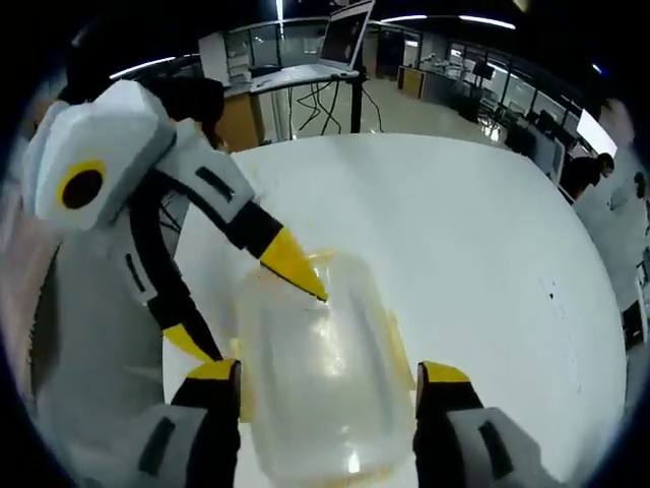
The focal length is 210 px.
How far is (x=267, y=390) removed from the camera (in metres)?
0.173

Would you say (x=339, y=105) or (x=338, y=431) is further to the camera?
(x=339, y=105)

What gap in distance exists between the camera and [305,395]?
17.1 cm

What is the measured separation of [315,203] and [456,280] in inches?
8.79

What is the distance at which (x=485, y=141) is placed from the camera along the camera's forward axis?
87.08 inches

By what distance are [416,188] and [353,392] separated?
32.2 centimetres

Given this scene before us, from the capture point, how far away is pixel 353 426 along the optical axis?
0.500 ft

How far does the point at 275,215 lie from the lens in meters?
0.298

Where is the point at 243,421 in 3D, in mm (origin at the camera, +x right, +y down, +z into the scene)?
(-81, 158, 153)

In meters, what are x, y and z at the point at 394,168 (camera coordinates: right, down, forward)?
(0.131, -0.174, 0.365)

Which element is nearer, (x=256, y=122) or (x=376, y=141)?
(x=376, y=141)

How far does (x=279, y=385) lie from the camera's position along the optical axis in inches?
6.95

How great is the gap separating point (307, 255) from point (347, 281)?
0.192 feet

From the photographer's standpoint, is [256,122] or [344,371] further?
[256,122]

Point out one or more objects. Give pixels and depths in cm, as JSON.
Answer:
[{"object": "container", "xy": [320, 376], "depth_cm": 18.2}, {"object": "white table", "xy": [477, 234], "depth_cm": 27.5}]

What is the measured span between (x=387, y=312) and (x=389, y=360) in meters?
0.051

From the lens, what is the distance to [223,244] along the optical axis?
27.3 centimetres

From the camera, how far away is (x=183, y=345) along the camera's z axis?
0.115 meters
